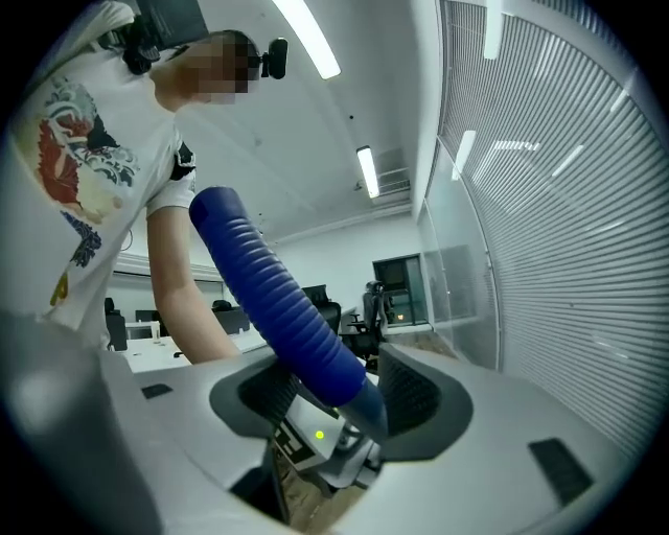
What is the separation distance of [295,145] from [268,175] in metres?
0.892

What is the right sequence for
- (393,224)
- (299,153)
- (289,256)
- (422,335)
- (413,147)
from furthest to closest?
1. (289,256)
2. (393,224)
3. (422,335)
4. (299,153)
5. (413,147)

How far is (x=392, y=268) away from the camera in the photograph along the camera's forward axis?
414.8 centimetres

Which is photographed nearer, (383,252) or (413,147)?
(413,147)

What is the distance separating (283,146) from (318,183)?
1220 millimetres

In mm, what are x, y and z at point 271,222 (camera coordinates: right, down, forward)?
(-2104, -1386, 4601)

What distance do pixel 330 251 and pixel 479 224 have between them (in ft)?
12.358

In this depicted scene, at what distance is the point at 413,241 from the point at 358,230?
4.986 feet

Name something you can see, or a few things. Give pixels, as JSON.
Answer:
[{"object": "blue ribbed grip", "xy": [277, 297]}]

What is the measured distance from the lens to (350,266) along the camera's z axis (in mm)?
4308

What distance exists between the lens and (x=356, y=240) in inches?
169.34

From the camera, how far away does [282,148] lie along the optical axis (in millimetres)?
2438

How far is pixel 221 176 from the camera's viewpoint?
2.575m

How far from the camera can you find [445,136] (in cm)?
106.6

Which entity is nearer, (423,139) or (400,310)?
(423,139)

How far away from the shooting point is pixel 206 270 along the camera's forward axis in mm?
3792

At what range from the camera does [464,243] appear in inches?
53.98

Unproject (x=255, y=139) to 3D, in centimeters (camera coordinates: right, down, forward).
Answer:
(-143.3, -219.4, 209.3)
